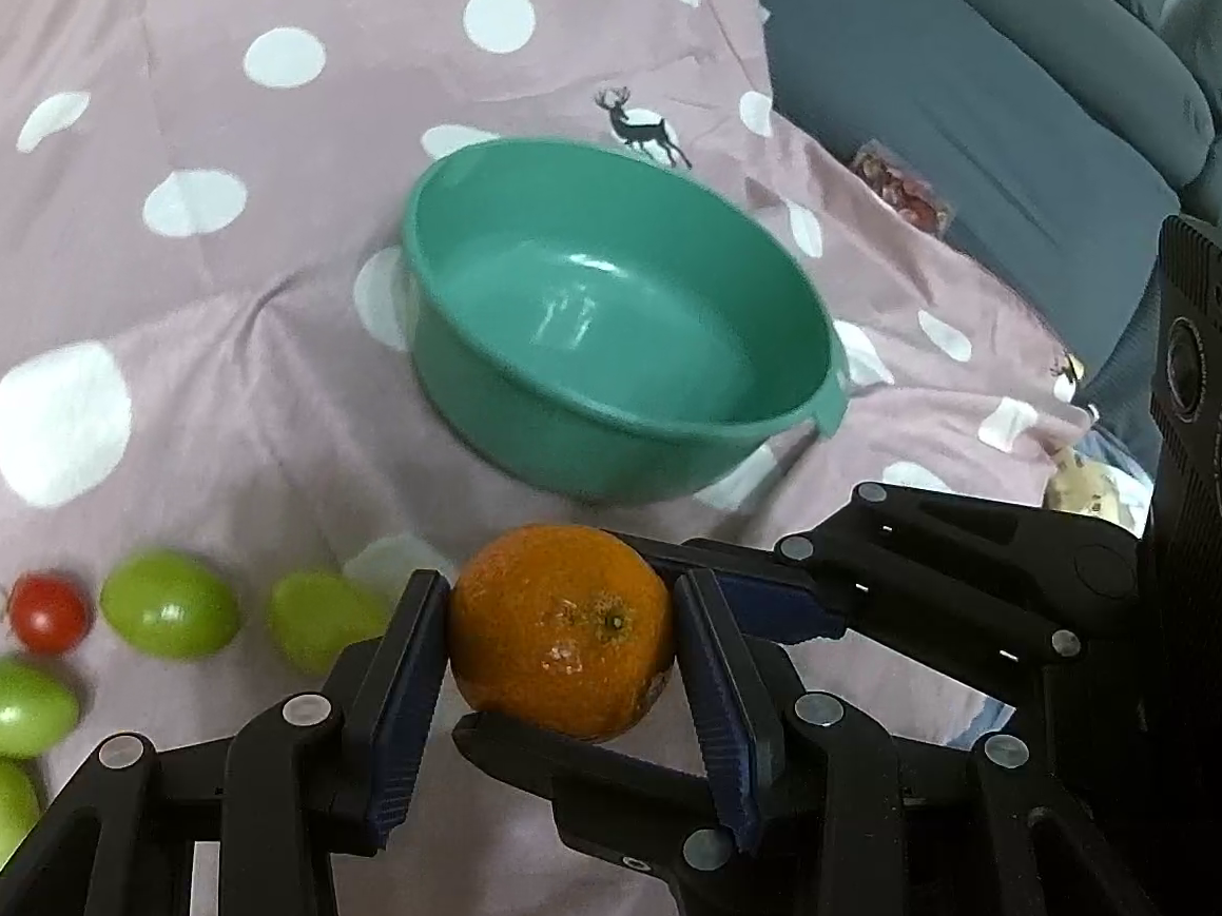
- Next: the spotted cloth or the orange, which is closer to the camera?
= orange
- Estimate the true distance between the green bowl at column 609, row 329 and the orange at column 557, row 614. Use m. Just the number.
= 0.268
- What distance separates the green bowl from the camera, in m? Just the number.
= 0.355
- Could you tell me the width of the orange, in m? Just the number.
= 0.039
